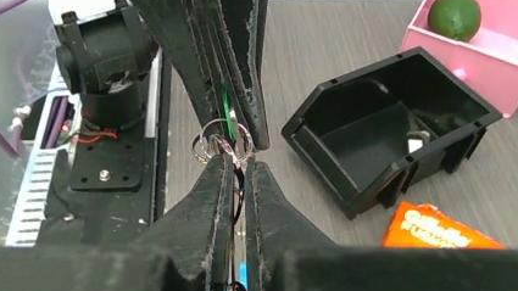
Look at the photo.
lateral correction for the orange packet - right
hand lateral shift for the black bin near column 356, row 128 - 124 mm to the right
